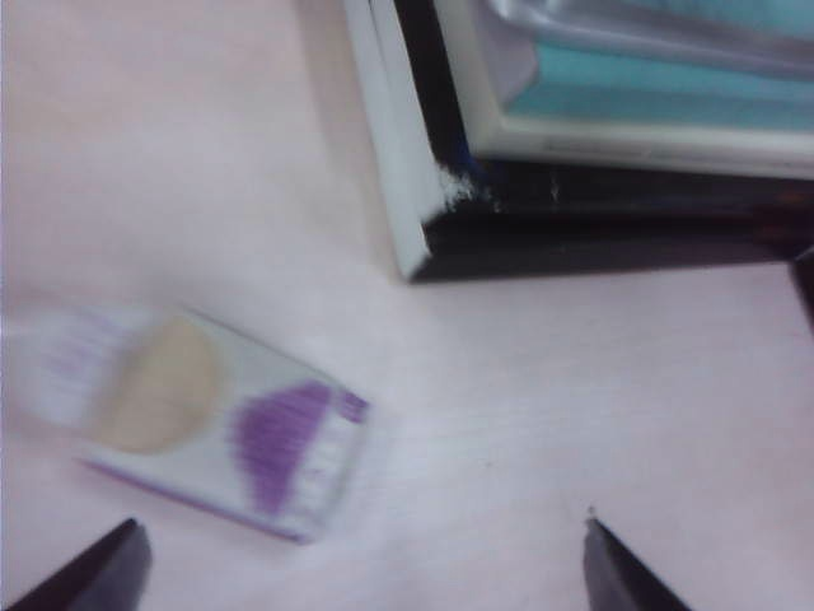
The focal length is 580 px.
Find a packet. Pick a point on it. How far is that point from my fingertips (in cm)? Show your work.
Where the fingertips would meet: at (361, 538), depth ≈ 9.5 cm
Packet: at (205, 427), depth ≈ 18.4 cm
Ahead = object depth − fingertip depth = 18.4 − 9.5 = 8.9 cm
Right of the fingertips ≈ -5.8 cm
Down from the fingertips ≈ 0.0 cm
Total distance = √(ahead² + right² + down²) = √(8.9² + (-5.8)² + 0.0²) = 10.6 cm
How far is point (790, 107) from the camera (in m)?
0.279
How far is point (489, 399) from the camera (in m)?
0.256
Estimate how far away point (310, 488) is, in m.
0.191
